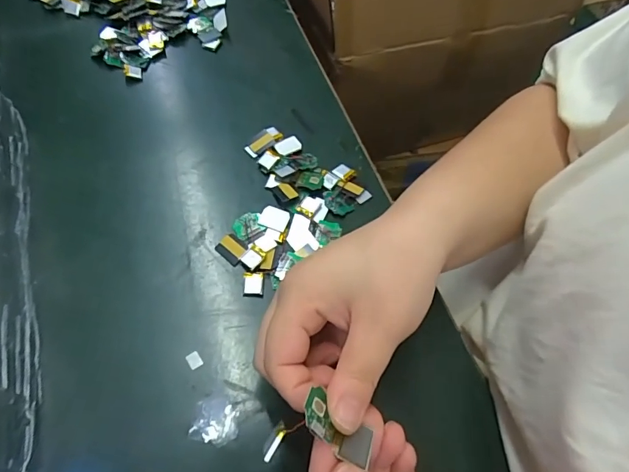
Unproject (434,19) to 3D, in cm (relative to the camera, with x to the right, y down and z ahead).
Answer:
(14.2, -25.7, 52.0)

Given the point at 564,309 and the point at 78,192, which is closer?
the point at 564,309

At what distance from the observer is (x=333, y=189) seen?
0.36 metres

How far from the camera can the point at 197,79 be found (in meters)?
0.41

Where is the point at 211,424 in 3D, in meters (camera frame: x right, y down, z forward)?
(-0.063, 0.115, 0.265)

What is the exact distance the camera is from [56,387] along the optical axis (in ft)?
0.88

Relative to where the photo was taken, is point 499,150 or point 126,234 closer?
point 499,150

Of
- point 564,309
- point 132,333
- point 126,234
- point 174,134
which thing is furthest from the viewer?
point 174,134

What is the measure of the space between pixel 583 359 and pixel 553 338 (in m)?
0.03

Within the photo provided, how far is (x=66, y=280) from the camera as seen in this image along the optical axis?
1.000ft

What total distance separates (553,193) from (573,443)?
14.0 centimetres

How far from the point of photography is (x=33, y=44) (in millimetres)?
409

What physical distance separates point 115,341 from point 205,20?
33.8cm

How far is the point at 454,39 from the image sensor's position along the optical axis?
1.799 ft

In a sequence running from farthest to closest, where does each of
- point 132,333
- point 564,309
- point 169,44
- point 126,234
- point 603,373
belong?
point 169,44
point 126,234
point 132,333
point 564,309
point 603,373

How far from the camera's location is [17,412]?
230 millimetres

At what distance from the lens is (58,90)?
1.276 feet

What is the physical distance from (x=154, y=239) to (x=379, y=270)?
0.19m

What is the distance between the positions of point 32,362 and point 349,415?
194 millimetres

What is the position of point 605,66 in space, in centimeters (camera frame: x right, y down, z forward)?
(18.7, -10.9, 28.9)

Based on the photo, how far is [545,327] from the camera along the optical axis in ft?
0.77

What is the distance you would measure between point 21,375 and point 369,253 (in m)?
0.21

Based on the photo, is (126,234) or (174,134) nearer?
(126,234)
